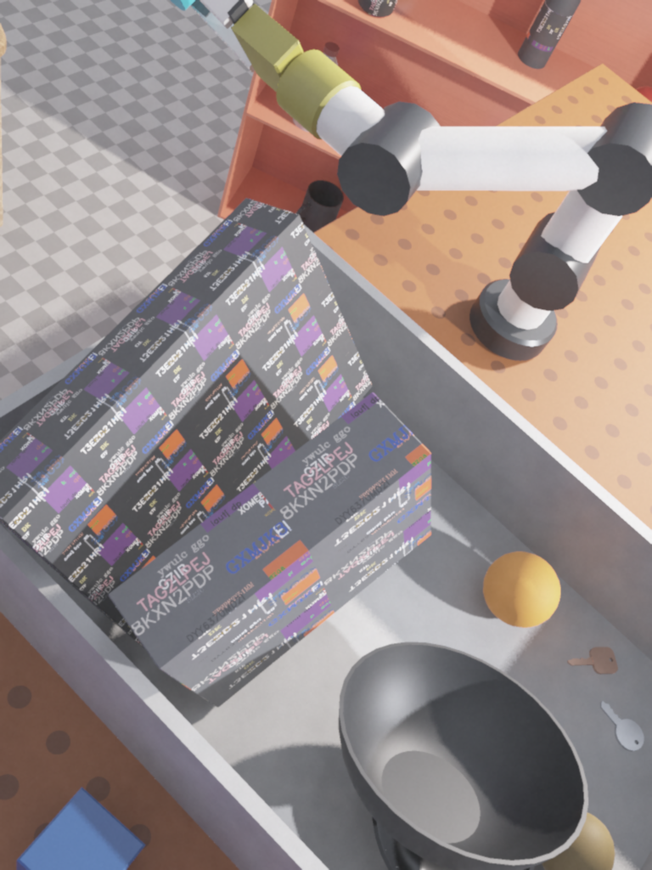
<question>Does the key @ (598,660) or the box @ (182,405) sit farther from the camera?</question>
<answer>It's the key.</answer>
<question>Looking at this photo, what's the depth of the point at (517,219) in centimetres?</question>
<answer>About 111.8 centimeters from the camera.</answer>
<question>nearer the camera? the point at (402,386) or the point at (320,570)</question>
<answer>the point at (320,570)</answer>
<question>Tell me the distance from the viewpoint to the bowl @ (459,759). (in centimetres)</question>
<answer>Roughly 69.6 centimeters.</answer>
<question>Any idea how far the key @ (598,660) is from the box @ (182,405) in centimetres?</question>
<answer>Roughly 45.5 centimeters in a straight line.</answer>
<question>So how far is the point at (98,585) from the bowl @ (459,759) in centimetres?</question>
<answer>Approximately 30.6 centimeters.</answer>
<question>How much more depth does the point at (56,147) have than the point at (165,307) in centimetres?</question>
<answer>Close to 154.7 centimeters.</answer>
